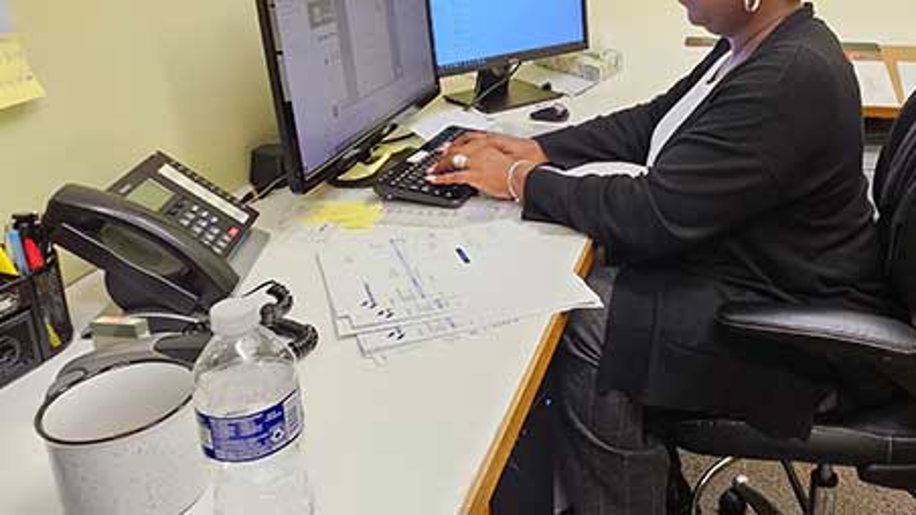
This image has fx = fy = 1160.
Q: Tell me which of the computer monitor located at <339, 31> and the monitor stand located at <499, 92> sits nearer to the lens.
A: computer monitor
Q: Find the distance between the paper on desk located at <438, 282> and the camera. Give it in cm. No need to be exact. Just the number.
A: 137
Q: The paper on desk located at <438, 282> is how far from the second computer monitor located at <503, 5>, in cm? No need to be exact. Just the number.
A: 84
